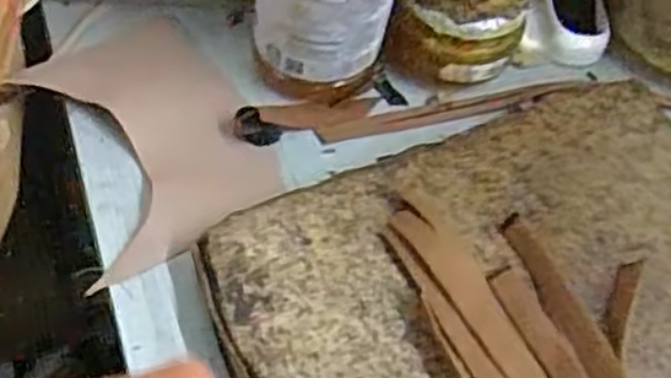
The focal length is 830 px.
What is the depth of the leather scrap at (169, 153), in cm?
44.5
